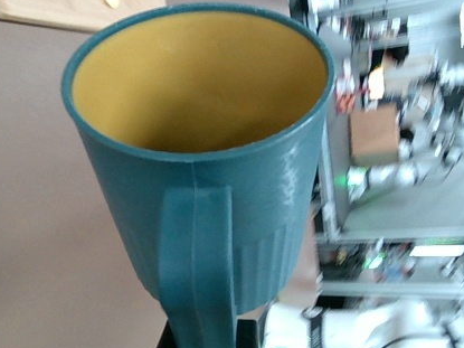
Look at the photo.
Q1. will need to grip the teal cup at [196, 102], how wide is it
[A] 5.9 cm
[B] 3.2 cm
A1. [A] 5.9 cm

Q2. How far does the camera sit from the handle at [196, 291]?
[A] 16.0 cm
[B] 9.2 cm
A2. [B] 9.2 cm

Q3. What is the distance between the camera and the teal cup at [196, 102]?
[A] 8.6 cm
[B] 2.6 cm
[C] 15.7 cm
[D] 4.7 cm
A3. [C] 15.7 cm

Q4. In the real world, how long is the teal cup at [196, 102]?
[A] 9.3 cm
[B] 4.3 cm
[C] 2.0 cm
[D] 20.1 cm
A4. [A] 9.3 cm

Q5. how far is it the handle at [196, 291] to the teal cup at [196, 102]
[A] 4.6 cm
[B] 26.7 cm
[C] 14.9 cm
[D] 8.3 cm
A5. [D] 8.3 cm

